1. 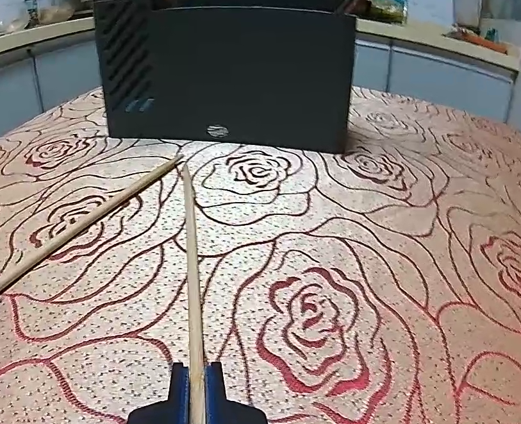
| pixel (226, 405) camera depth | 3.7 in |
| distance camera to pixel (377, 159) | 12.4 in |
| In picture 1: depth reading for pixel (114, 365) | 5.0 in |
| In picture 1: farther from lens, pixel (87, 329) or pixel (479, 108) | pixel (479, 108) |
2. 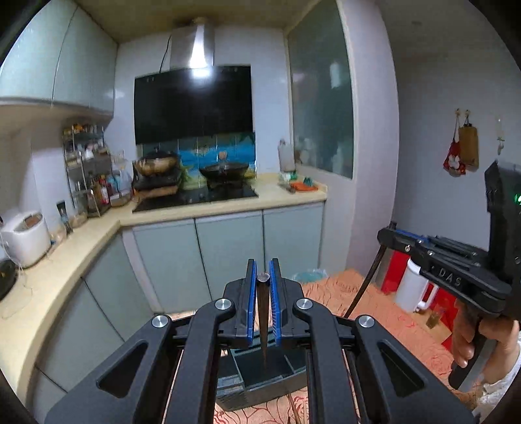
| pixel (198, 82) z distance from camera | 43.3 in |
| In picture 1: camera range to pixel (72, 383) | 4.6 in |
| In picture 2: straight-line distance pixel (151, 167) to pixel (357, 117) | 43.3 in |
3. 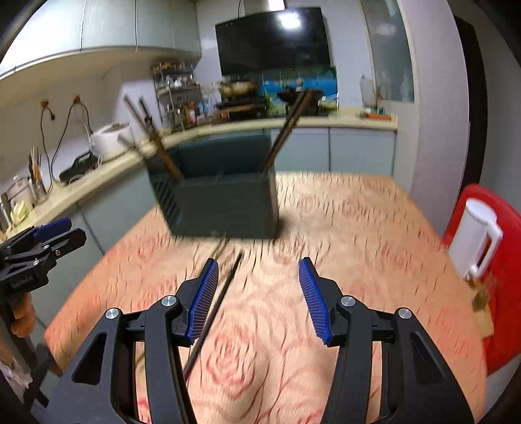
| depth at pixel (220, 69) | 54.3 in |
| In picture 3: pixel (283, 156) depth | 43.7 in |
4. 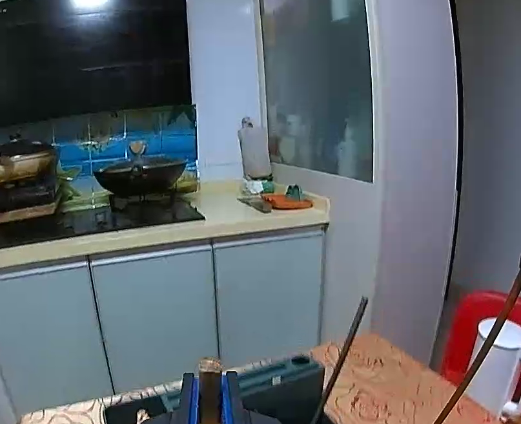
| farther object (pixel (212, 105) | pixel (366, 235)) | pixel (212, 105) |
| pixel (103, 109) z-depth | 54.1 in |
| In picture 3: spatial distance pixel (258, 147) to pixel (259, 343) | 10.1 in |
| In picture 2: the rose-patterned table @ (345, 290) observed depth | 21.2 in |
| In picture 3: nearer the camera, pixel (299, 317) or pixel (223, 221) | pixel (299, 317) |
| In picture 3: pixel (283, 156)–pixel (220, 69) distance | 41.8 in |
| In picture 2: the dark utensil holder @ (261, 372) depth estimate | 9.7 in |
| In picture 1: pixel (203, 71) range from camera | 11.7 in |
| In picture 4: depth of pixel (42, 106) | 50.3 in |
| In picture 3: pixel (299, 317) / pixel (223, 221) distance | 7.4 in |
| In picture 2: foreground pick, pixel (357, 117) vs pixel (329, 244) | pixel (357, 117) |
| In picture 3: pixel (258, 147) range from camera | 11.2 in |
